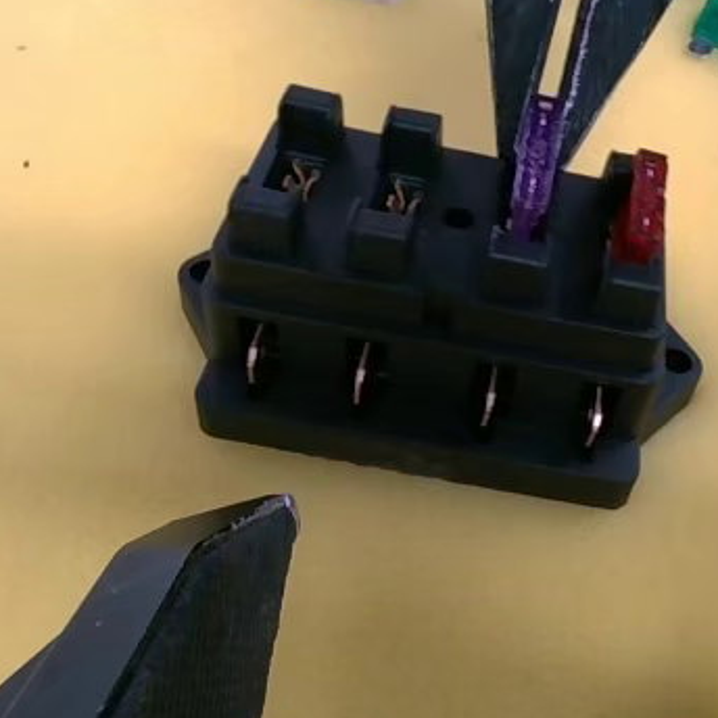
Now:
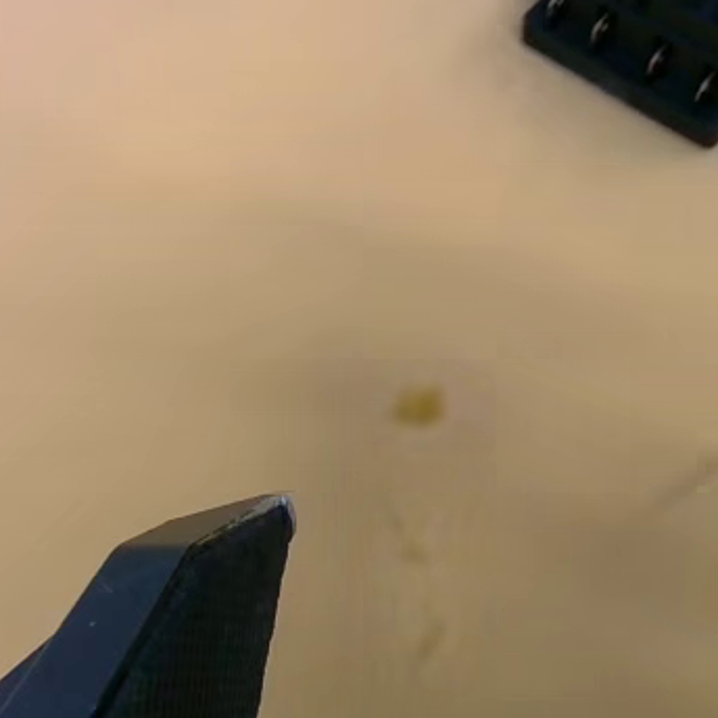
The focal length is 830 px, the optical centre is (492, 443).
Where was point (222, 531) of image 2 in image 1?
on the gripper
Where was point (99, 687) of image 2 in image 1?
on the gripper
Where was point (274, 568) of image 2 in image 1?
on the gripper
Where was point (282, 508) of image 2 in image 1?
on the gripper
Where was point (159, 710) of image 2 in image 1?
on the gripper
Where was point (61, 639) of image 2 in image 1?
on the gripper
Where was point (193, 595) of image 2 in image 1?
on the gripper
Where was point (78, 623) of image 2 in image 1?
on the gripper
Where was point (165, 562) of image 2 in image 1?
on the gripper
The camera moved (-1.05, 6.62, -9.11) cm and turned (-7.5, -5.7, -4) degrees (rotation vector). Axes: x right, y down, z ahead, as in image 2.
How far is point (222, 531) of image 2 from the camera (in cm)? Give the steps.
In image 1: it moves with the camera, so can't triangulate
Depth by eye ≈ 8.1 cm
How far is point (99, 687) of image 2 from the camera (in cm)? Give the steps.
In image 1: it moves with the camera, so can't triangulate
Depth by eye ≈ 6.0 cm
